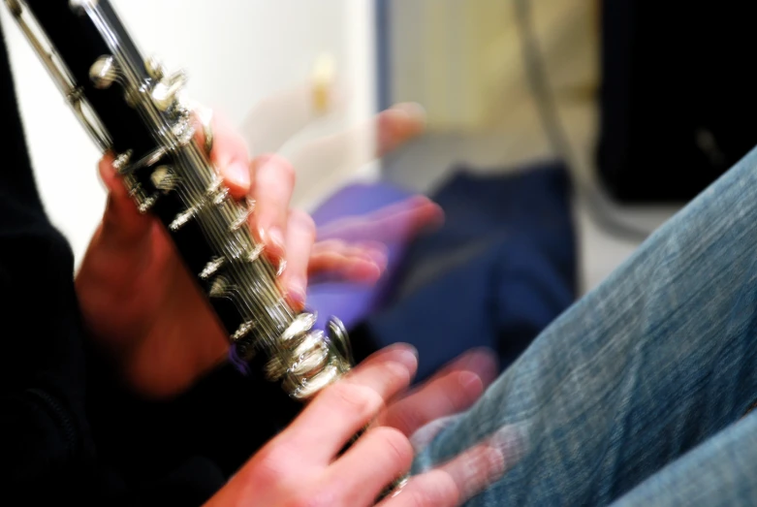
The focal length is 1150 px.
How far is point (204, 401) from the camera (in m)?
0.60
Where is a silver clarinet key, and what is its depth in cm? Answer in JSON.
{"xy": [310, 356], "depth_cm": 52.3}
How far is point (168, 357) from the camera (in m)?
0.62
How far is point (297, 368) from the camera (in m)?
0.52
